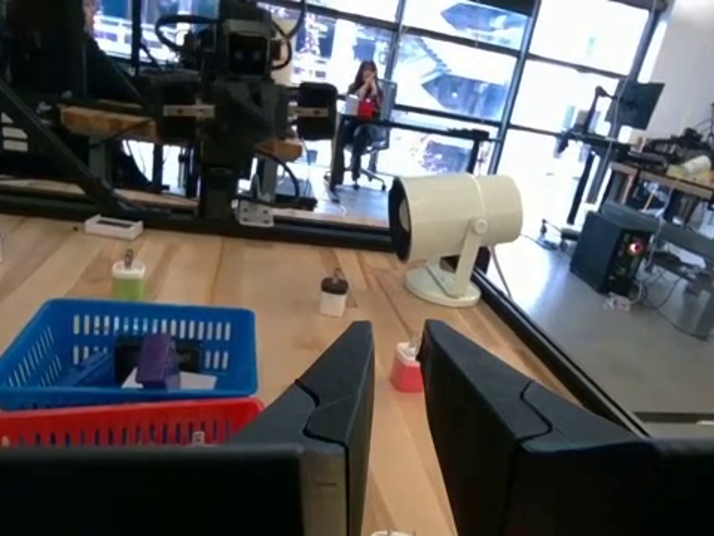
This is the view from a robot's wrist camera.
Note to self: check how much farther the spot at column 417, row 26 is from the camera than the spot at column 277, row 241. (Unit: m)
3.22

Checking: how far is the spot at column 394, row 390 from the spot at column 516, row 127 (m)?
4.27

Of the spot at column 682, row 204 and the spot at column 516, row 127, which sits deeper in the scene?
spot at column 516, row 127

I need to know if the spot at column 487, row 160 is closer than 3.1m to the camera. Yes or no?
no

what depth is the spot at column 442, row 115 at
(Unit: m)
4.17

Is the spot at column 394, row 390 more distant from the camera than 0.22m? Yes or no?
yes

